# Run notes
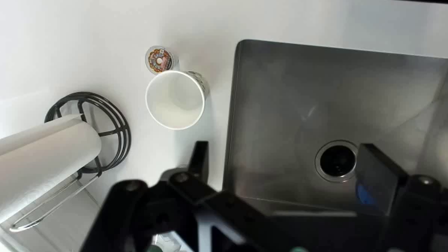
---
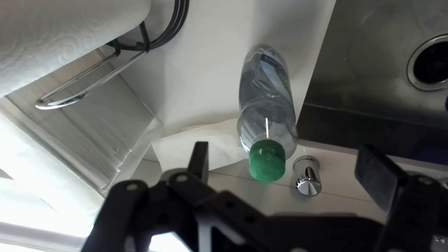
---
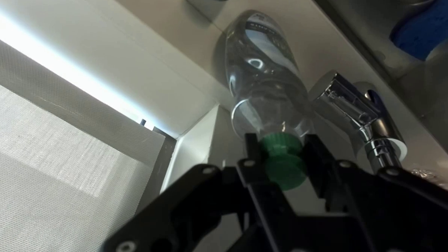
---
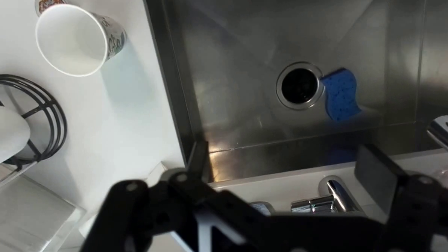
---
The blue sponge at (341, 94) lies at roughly 64.6 cm from the camera.
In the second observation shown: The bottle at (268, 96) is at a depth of 26.6 cm.
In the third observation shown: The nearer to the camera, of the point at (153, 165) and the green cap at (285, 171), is the green cap at (285, 171).
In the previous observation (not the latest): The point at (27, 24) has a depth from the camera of 26.7 cm.
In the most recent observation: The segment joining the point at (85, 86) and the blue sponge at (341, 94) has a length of 54.2 cm.
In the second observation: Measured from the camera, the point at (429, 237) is 7.6 cm away.
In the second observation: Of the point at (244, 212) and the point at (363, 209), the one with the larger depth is the point at (363, 209).
